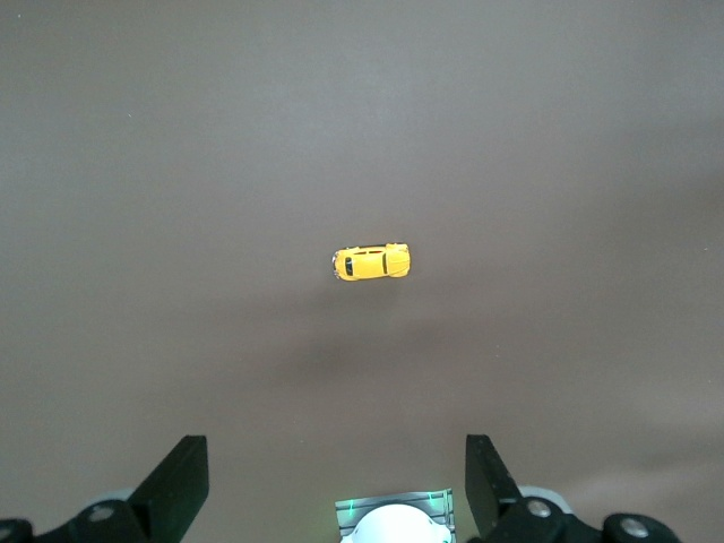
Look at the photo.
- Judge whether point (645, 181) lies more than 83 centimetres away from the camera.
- No
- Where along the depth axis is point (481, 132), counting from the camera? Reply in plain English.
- The z-distance from the camera to point (481, 132) is 60.1 centimetres.
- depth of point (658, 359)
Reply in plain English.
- The camera is separated from point (658, 359) by 68.5 centimetres.
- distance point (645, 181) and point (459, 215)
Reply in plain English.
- The direct distance between point (645, 181) and point (459, 215) works out to 27.2 centimetres.
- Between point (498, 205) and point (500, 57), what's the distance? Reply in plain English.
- Straight-line distance, point (498, 205) to point (500, 57): 19.6 centimetres.
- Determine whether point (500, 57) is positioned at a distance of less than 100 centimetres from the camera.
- Yes
